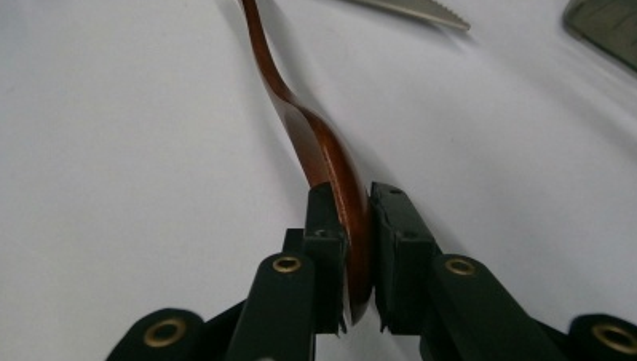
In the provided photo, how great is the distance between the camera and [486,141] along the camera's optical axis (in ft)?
0.422

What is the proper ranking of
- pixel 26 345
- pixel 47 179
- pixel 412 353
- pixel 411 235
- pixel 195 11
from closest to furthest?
1. pixel 411 235
2. pixel 412 353
3. pixel 26 345
4. pixel 47 179
5. pixel 195 11

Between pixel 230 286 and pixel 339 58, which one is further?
pixel 339 58

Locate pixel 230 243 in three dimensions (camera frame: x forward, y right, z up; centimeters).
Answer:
(13.0, -3.3, -2.4)

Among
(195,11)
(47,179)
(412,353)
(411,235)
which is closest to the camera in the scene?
(411,235)

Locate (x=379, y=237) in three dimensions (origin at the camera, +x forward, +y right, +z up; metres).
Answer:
(0.082, 0.014, -0.013)

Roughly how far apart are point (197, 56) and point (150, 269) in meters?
0.105

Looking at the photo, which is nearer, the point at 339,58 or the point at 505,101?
the point at 505,101

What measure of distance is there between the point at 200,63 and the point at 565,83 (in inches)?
6.30

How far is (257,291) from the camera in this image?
0.061 metres

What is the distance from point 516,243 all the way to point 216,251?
0.343 ft

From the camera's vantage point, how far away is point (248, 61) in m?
0.167

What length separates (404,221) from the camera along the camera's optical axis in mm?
77

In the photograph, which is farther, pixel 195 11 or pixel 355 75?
pixel 195 11

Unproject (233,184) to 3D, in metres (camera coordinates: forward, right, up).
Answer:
(0.140, -0.034, -0.002)

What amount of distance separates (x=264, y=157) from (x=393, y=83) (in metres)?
0.062

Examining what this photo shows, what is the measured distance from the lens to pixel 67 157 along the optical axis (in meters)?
0.163

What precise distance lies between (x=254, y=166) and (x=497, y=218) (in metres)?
0.092

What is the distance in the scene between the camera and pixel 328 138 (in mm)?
92

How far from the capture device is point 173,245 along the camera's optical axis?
13.4 cm

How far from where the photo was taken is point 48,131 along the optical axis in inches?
6.78

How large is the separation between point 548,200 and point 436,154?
0.040 meters

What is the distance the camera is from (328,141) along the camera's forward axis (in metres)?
0.091
